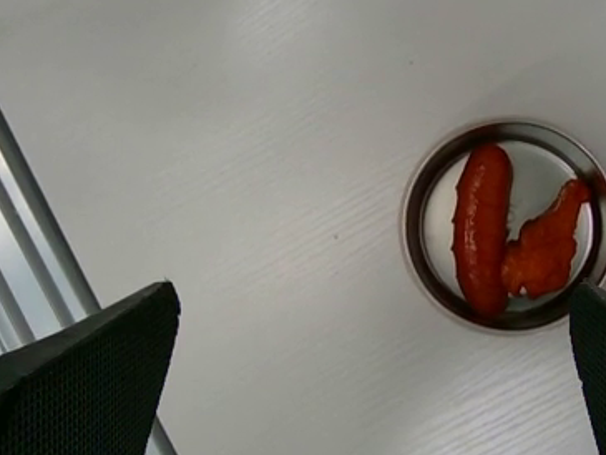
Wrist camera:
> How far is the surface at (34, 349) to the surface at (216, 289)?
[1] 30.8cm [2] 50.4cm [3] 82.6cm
1
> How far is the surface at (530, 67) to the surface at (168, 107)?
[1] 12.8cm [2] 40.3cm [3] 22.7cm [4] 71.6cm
3
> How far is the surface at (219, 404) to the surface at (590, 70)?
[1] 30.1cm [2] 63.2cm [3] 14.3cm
1
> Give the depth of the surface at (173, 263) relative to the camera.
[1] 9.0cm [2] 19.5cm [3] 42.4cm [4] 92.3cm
3
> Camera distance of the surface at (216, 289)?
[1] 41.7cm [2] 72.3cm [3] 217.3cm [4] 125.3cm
1
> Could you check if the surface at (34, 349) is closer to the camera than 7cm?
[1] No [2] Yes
1
